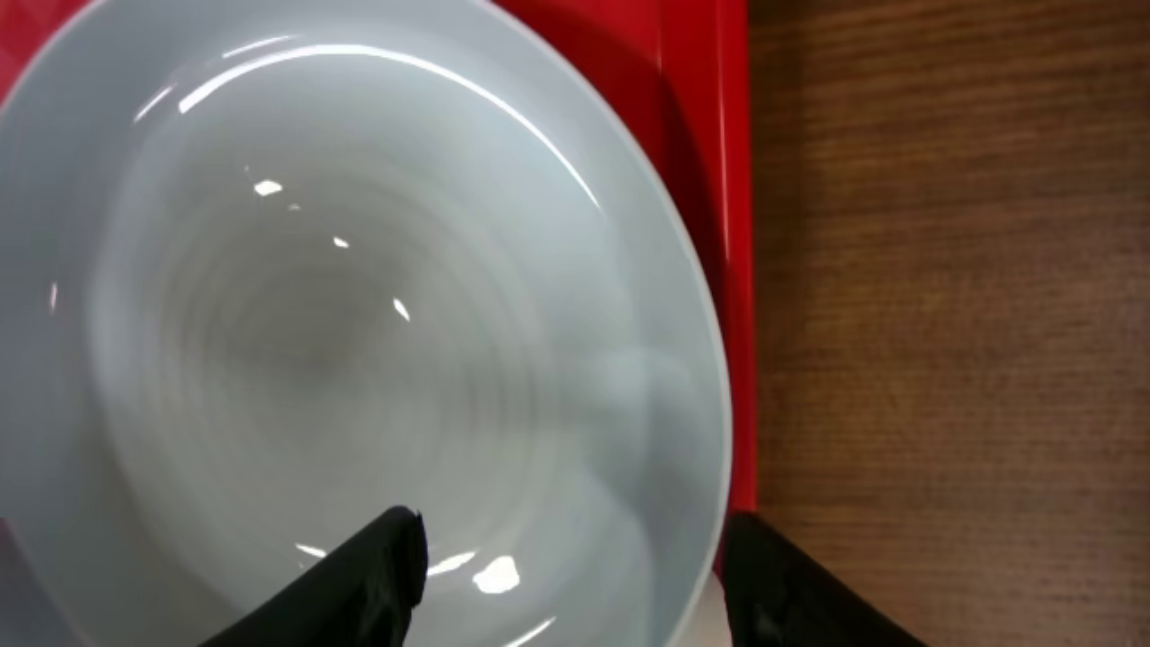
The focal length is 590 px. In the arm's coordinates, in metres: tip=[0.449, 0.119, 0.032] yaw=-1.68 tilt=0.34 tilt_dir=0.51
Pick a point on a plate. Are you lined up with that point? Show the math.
Plate: at (356, 299)
Spot straight below the gripper: (600, 458)
Offset right in the image ≈ -0.061 m
Offset up in the image ≈ 0.033 m
Image right, in the arm's axes = (cos(yaw), sin(yaw)) = (cos(-1.68), sin(-1.68)) = (-0.109, -0.994)
Image up, in the arm's axes = (-sin(yaw), cos(yaw)) = (0.994, -0.109)
Move = offset right · image right + offset up · image up = -0.061 · (-0.109, -0.994) + 0.033 · (0.994, -0.109) = (0.039, 0.057) m
Goal = tip + move = (0.449, 0.119) + (0.039, 0.057) = (0.488, 0.176) m
Length of the move = √(0.039² + 0.057²) = 0.069 m
Lined up (within 0.02 m)? 0.069 ≥ 0.02, so no
